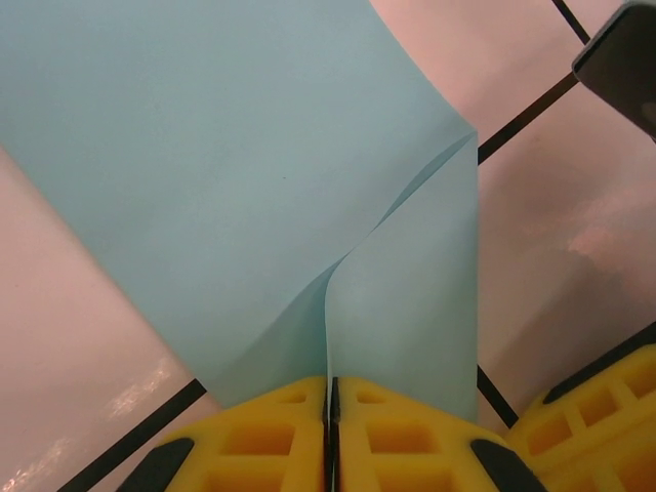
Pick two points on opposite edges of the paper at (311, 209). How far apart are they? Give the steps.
True size ≈ 10.2 cm
Opposite edges: (56, 209), (476, 209)
Apparent size = 476 - 56 = 420 px
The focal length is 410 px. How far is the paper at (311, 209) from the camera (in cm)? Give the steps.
Distance = focal length * true size / apparent size = 410 * 10.2 / 420 = 10.0 cm
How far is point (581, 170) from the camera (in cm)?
12.2
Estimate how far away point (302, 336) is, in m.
0.095
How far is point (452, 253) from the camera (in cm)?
10.7
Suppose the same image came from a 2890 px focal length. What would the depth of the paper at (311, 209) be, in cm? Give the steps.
Distance = focal length * true size / apparent size = 2890 * 10.2 / 420 = 70.2 cm
